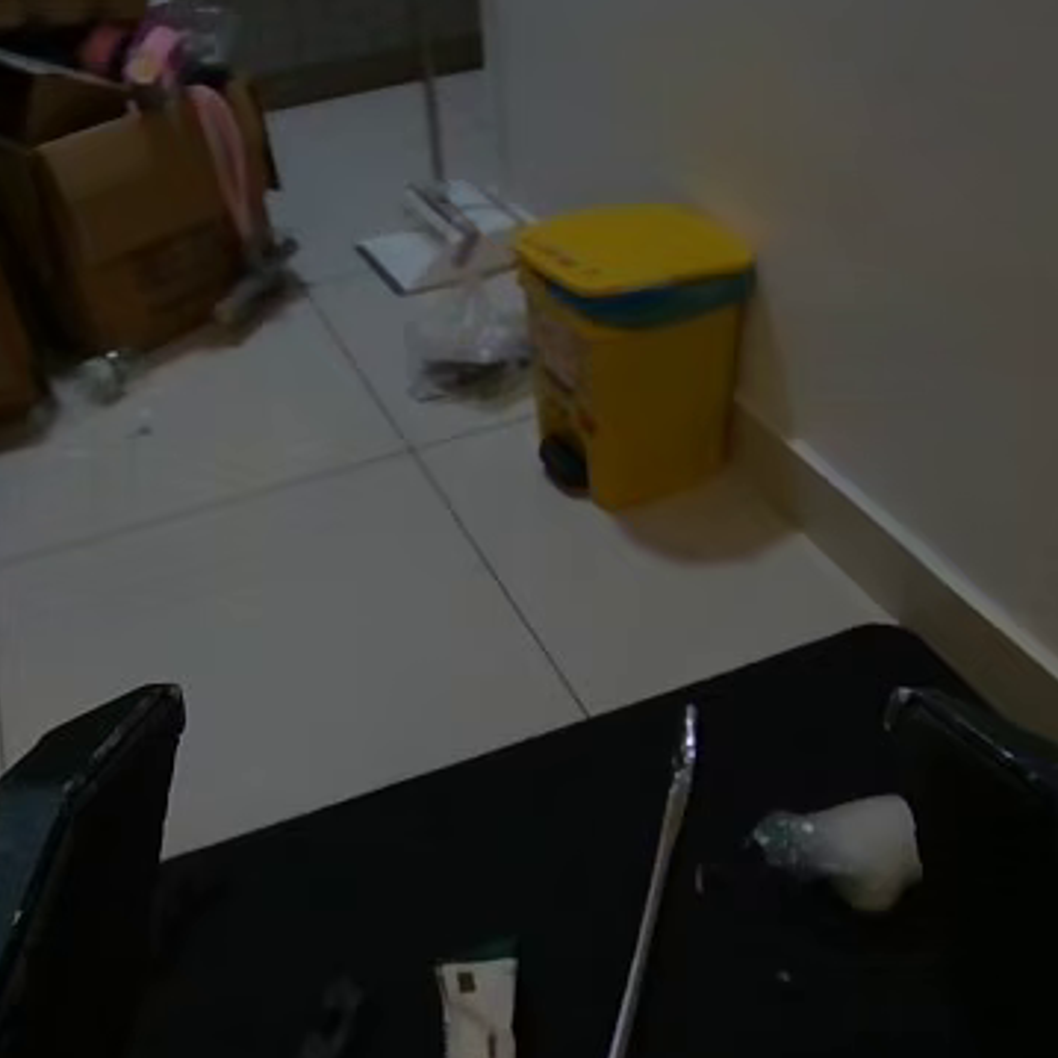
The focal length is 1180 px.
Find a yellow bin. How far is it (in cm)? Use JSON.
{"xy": [638, 293], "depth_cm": 116.1}
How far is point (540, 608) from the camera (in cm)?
121.1
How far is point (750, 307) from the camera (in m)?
1.25
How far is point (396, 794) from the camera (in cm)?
102.5
